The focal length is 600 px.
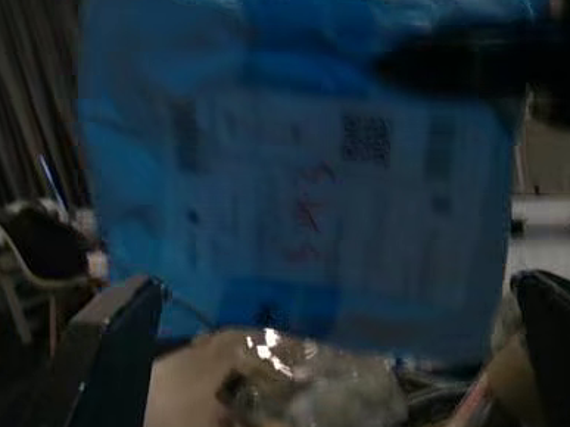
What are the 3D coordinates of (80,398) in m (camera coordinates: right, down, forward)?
(-0.025, 0.022, 0.071)

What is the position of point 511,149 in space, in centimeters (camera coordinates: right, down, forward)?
(10.1, -2.9, 26.3)

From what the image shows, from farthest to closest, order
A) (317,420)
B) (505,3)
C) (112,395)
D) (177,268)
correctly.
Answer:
(317,420) → (177,268) → (505,3) → (112,395)

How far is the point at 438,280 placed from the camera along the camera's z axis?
0.953 ft

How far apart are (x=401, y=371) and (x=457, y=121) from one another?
33.3 cm

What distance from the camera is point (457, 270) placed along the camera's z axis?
0.943 ft

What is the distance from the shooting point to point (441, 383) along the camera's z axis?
51.3cm

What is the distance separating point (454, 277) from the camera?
0.289 m

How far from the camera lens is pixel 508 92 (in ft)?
0.816

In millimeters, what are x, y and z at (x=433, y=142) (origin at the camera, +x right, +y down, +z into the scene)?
(67, -32, 266)

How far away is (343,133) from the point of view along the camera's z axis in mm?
272

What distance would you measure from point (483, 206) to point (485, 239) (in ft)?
0.055

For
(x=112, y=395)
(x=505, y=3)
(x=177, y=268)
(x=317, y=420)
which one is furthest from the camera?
(x=317, y=420)

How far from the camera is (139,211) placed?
303 mm

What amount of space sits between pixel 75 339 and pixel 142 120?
21.8cm

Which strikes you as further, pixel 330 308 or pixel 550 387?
pixel 330 308

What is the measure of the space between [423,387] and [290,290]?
0.261 metres

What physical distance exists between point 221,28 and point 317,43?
0.140 ft

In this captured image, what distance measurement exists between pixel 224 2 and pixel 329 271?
0.137 meters

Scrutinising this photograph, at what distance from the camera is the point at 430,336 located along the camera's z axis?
0.992ft

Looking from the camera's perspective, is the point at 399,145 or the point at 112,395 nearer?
the point at 112,395

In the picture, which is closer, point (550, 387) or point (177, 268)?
point (550, 387)

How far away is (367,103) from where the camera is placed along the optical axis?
0.869 ft
